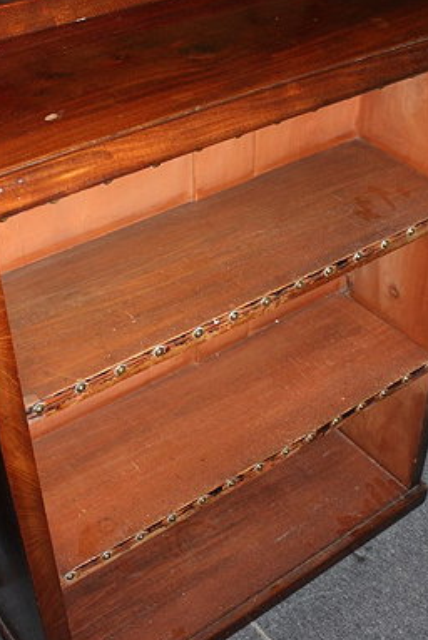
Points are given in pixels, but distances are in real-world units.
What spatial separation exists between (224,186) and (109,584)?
2.56 ft

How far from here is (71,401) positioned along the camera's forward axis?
1.04 metres

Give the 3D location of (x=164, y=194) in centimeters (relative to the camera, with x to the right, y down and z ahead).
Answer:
(-8, -20, 134)

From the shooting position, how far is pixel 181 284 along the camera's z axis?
1.19 metres

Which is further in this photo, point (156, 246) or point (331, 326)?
point (331, 326)

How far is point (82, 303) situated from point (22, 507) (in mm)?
278

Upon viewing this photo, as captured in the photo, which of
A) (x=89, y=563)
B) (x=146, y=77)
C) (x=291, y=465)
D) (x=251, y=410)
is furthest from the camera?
(x=291, y=465)

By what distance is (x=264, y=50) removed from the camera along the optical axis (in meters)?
1.05

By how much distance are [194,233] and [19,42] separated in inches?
15.4

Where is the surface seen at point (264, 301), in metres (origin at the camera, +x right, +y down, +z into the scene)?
(0.07, -0.03, 1.18)

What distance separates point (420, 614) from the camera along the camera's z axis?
5.51 ft

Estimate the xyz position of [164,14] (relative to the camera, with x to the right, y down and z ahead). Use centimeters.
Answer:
(-7, -42, 114)

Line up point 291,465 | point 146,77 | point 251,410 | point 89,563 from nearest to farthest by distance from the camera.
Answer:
1. point 146,77
2. point 89,563
3. point 251,410
4. point 291,465

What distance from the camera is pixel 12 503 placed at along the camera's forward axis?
109 centimetres

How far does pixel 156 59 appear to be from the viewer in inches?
40.5

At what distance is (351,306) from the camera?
1.69m

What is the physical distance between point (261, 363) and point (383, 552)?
0.54m

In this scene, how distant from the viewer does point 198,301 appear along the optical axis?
1.16 m

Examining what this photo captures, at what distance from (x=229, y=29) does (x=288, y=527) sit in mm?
1022

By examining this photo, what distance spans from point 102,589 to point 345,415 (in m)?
0.57

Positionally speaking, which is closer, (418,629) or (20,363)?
(20,363)

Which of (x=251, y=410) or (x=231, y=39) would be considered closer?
(x=231, y=39)

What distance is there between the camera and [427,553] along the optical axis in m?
1.79
